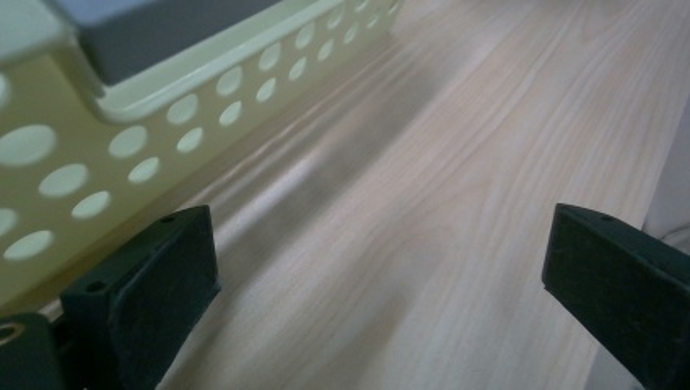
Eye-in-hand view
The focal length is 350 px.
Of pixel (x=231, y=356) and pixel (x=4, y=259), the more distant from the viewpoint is pixel (x=231, y=356).
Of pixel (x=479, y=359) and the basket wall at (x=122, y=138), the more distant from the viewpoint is pixel (x=479, y=359).
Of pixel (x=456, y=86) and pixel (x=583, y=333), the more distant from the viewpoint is pixel (x=456, y=86).
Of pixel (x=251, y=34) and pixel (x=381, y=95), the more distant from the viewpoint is pixel (x=381, y=95).
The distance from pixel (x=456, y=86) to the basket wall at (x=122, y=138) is 0.146 metres.
